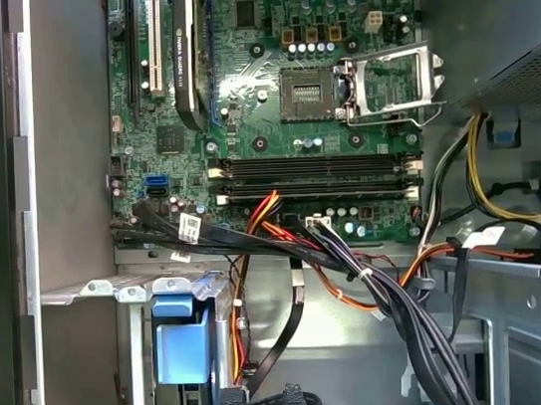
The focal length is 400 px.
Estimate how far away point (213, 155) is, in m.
0.315
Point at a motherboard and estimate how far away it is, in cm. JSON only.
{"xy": [235, 108], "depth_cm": 31.4}
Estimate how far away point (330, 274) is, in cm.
32.5
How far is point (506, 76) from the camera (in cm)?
22.2
